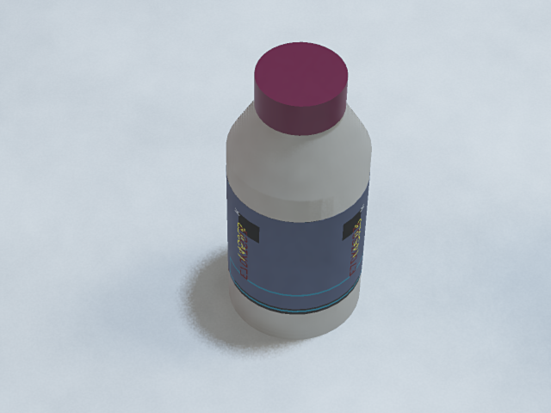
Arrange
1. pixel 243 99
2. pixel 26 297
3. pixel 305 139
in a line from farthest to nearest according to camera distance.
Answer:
pixel 243 99 → pixel 26 297 → pixel 305 139

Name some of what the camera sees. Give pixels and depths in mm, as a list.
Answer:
- bottle (297, 195): 481 mm

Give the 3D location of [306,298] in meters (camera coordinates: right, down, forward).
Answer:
(0.011, 0.032, 0.520)

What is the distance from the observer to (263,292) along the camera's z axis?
0.522 meters

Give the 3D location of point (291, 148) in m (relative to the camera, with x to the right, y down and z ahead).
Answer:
(0.005, -0.019, 0.476)

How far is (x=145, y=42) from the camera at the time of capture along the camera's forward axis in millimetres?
643

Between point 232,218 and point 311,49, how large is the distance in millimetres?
68

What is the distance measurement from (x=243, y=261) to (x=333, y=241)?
0.118 ft

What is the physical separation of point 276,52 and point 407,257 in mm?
120

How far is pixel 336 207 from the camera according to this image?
1.606 ft

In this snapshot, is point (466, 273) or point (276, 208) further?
point (466, 273)

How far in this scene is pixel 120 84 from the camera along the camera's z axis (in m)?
0.626

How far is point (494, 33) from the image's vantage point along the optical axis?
65.0 centimetres

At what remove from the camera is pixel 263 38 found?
2.120 feet

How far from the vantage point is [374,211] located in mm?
580

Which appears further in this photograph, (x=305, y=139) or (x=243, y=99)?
(x=243, y=99)

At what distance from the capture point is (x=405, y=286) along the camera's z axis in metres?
0.555
